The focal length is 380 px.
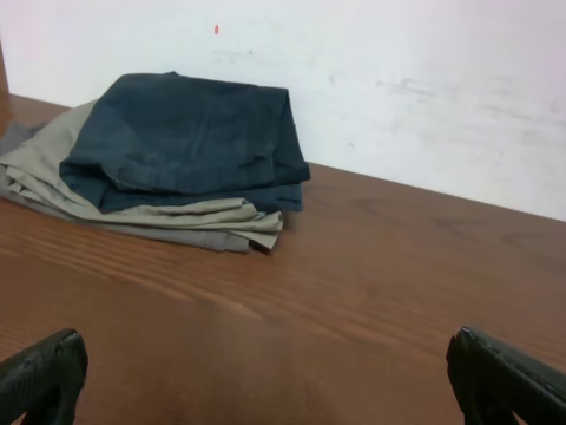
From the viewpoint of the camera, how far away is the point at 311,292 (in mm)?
360

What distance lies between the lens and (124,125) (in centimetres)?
41.4

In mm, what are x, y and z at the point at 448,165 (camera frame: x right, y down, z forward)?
(248, -70, 584)

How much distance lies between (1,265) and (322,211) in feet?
1.120

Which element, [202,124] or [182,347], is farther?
[202,124]

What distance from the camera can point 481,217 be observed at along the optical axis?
557 millimetres

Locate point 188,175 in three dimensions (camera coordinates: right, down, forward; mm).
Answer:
(-92, -36, 368)

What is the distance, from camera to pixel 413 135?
568mm

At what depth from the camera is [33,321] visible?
27.3 centimetres

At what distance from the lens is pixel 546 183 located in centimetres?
57.5

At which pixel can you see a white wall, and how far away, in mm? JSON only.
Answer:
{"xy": [421, 82], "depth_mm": 531}

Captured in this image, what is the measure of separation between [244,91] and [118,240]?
255 mm

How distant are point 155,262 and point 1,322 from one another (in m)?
0.125

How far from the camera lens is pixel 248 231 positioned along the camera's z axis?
1.224ft

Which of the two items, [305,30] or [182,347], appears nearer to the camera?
[182,347]

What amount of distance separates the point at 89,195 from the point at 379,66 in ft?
1.327

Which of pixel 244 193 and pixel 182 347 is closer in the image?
pixel 182 347

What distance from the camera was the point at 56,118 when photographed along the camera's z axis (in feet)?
1.394
